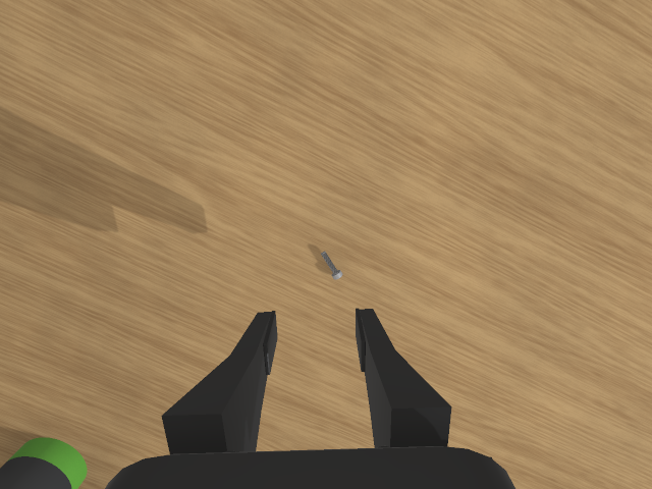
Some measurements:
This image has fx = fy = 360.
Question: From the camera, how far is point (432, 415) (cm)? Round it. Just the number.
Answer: 8

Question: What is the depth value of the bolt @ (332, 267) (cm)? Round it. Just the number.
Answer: 19

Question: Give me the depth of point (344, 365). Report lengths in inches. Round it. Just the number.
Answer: 9

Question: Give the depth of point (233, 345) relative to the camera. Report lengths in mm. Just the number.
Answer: 217

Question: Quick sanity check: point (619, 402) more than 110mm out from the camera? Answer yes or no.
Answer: Yes

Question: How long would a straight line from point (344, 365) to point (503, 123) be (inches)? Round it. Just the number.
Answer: 6

